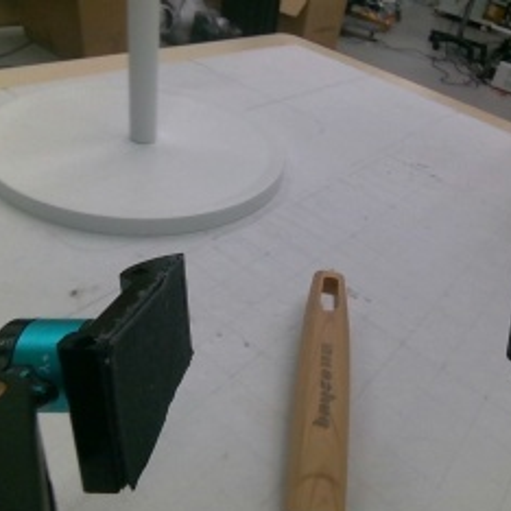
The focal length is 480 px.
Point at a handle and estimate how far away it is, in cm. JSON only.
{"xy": [322, 402], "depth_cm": 18.7}
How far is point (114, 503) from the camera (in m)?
0.17
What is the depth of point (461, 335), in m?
0.26
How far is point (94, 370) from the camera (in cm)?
6.6
